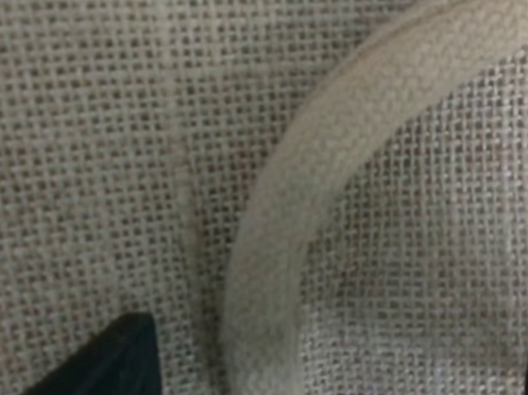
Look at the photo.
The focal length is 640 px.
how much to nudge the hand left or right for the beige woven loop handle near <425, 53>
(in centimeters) Right 1.5 centimetres.
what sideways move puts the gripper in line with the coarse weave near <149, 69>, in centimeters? Left 3.6 centimetres.
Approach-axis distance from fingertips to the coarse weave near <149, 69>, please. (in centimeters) 1.9 centimetres.
